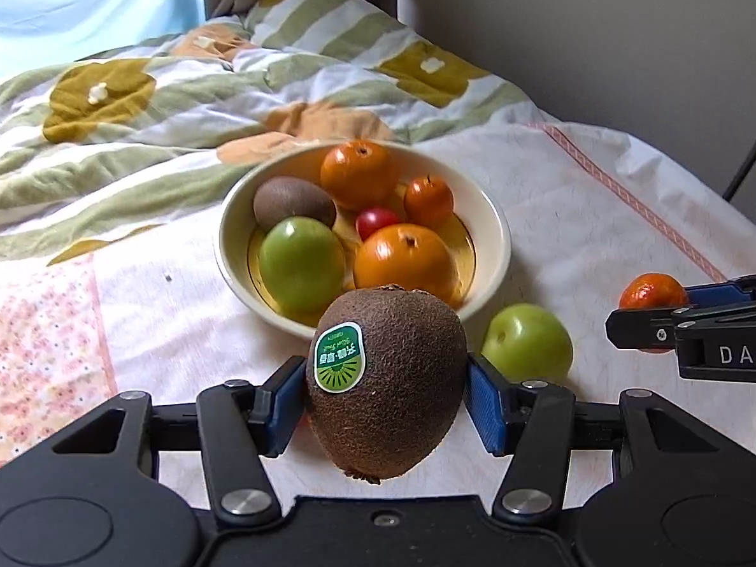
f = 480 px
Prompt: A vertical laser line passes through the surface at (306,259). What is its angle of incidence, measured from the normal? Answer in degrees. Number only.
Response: 44

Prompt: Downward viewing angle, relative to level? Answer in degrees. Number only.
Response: 49

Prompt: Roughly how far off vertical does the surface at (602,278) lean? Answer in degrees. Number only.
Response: 90

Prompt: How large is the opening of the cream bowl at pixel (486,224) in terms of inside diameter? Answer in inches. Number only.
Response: 7.6

